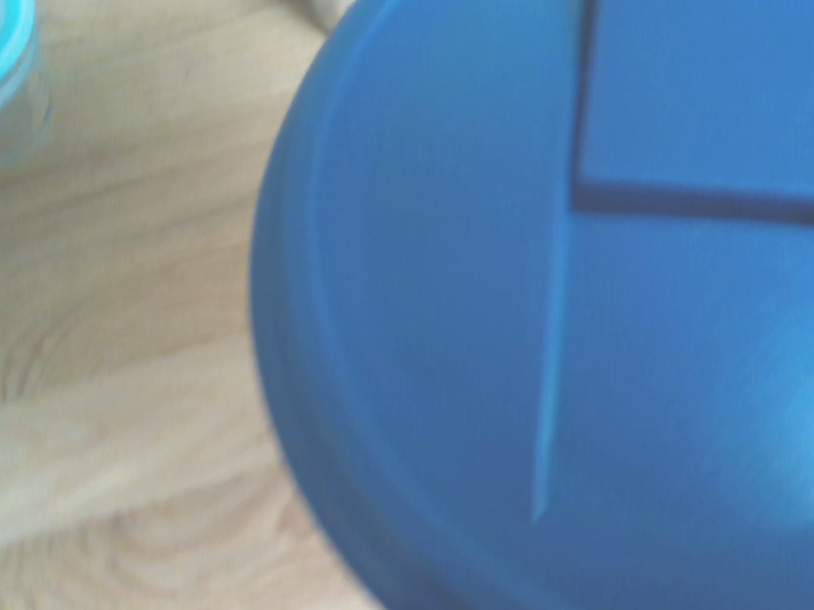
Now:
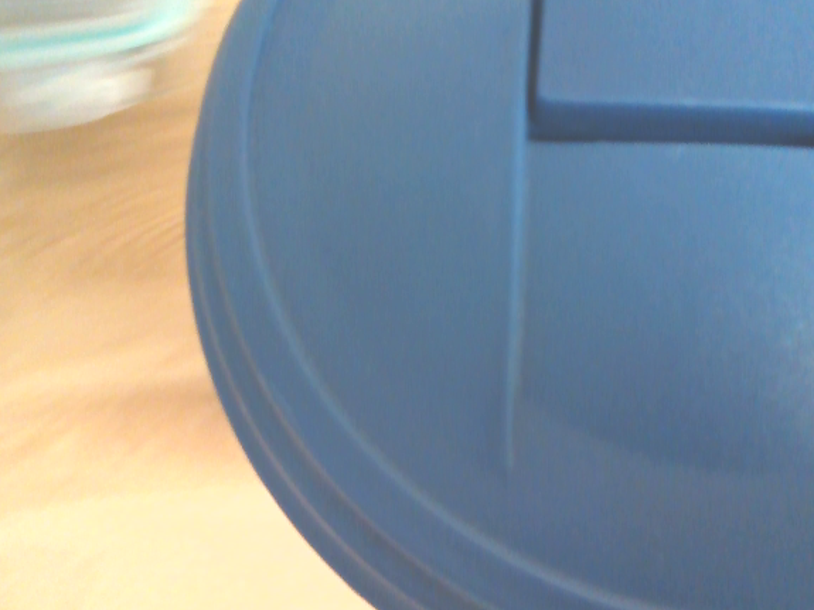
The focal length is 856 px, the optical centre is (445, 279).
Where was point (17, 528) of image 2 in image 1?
out of view
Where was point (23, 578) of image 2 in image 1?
out of view
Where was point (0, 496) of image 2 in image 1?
out of view
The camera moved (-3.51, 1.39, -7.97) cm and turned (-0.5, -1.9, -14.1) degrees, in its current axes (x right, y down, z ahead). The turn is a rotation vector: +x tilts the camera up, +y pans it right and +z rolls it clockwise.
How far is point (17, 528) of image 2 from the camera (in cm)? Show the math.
Match in image 1: out of view, so can't triangulate
Estimated depth ≈ 36.6 cm
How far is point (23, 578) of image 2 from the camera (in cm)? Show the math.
Match in image 1: out of view, so can't triangulate
Estimated depth ≈ 36.1 cm
